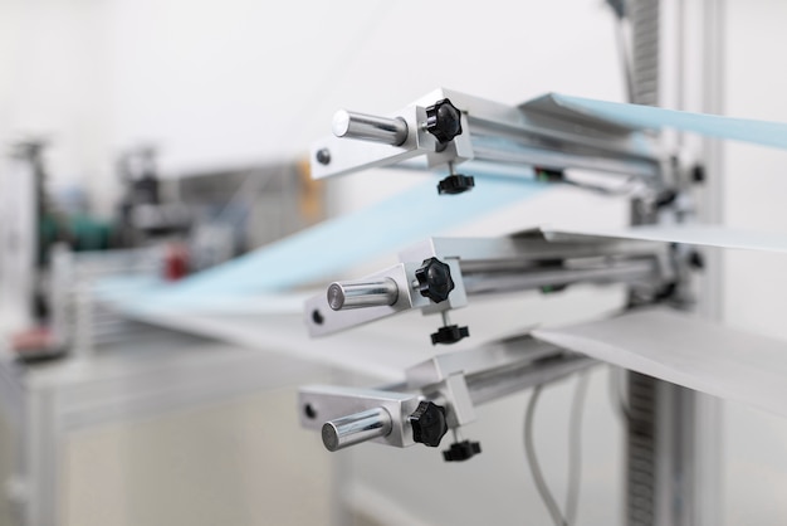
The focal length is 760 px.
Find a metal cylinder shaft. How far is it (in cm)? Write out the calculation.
Pixel: (370, 127)
Edge pixels: (333, 122), (406, 134)
Apparent size = √((406 - 333)² + (134 - 122)²) = 74 px
Physical size ≈ 4.5 cm
Depth = focal length · physical size / apparent size = 760 · 4.5 / 74 = 46.2 cm
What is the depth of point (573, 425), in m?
0.86
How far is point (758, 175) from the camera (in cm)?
79.0
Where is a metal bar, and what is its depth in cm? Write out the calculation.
Pixel: (558, 277)
Edge pixels: (465, 285), (656, 269)
Apparent size = √((656 - 465)² + (285 - 269)²) = 192 px
Physical size ≈ 15.0 cm
Depth = focal length · physical size / apparent size = 760 · 15.0 / 192 = 59.4 cm
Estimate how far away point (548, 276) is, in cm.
59.5
